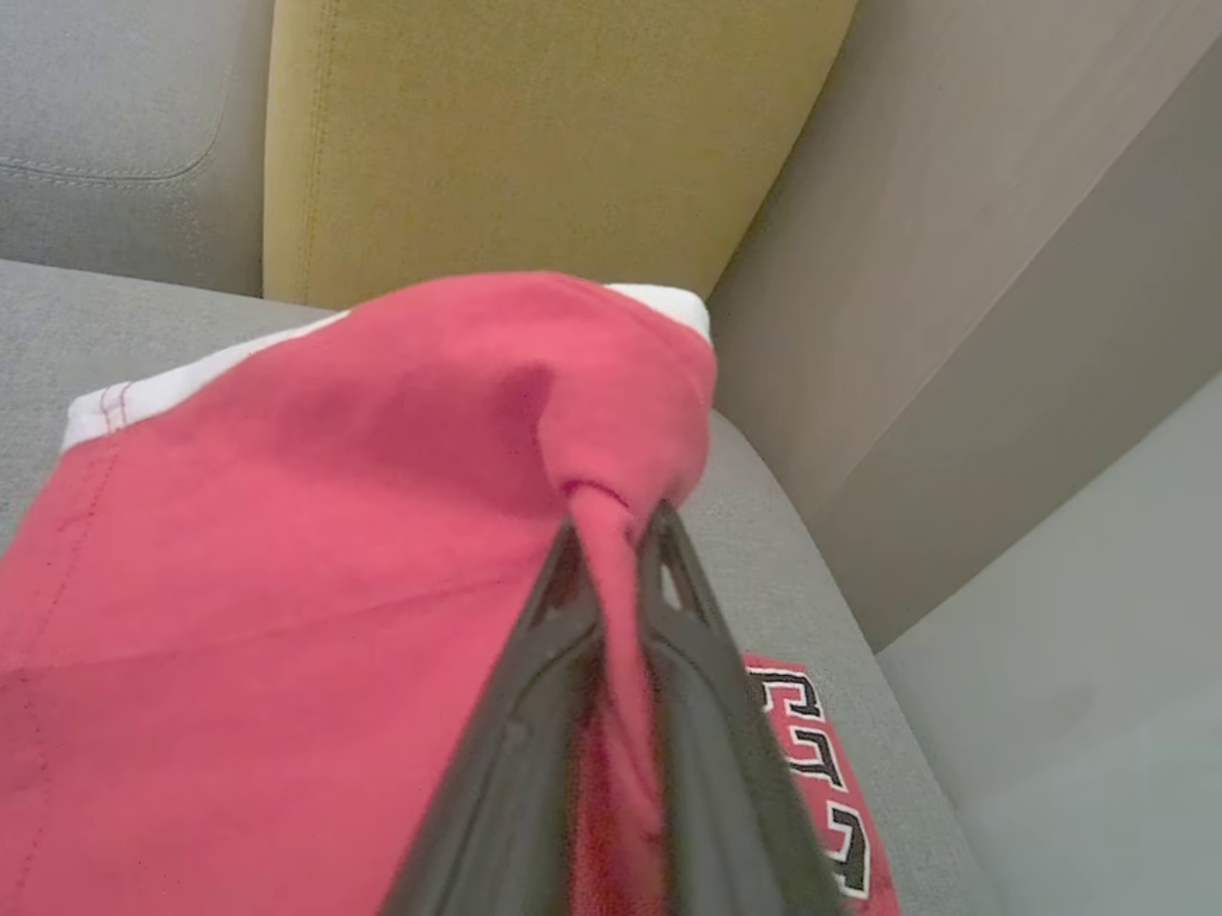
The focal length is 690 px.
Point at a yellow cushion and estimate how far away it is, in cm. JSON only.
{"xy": [545, 79], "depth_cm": 35.8}
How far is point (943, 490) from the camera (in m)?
0.44
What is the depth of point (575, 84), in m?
0.36
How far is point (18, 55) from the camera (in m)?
0.42
